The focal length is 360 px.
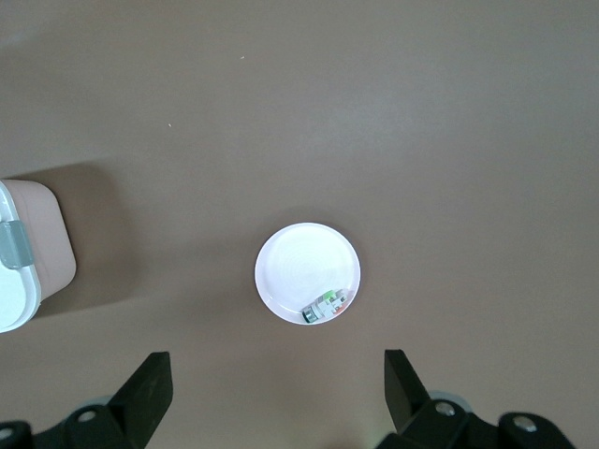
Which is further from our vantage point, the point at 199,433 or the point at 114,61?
the point at 199,433

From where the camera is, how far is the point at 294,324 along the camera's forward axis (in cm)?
66.5

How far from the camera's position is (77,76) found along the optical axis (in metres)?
0.604

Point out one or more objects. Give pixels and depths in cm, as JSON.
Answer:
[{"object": "pale pink plate", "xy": [295, 263], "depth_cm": 64.3}]

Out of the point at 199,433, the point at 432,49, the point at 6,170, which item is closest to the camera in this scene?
the point at 432,49

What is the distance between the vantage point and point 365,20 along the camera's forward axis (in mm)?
586

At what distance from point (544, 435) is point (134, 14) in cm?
72.2

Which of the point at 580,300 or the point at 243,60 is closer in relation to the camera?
the point at 243,60

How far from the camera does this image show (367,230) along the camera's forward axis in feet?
2.092

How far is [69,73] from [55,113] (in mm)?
72

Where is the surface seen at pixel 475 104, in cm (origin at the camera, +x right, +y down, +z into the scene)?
(29.2, -20.4, 60.3)

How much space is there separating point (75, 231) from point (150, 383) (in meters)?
0.626

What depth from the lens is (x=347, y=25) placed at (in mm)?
587

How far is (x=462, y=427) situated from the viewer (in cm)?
9.7

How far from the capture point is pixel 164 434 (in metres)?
0.703

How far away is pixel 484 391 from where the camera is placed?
0.680 m

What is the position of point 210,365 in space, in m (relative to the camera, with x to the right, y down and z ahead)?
(-0.173, 0.263, 0.680)

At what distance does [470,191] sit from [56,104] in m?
0.725
